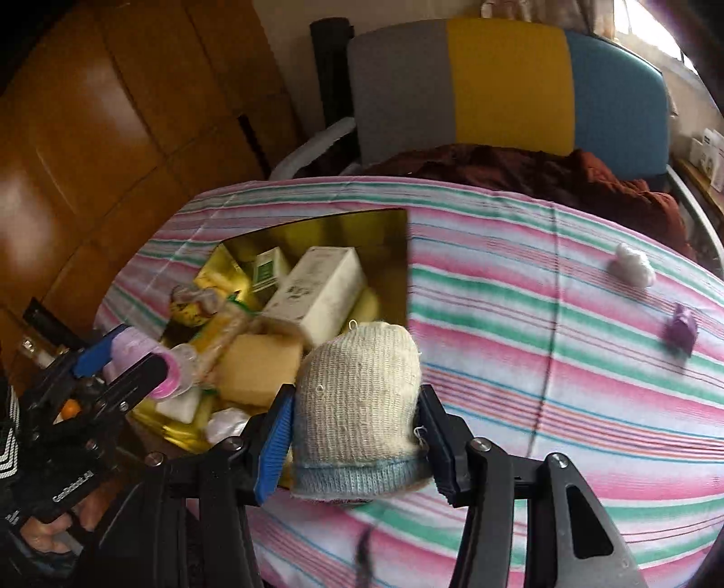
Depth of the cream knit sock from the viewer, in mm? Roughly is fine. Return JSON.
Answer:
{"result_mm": 97}
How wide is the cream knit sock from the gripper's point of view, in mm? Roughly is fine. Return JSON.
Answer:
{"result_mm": 47}
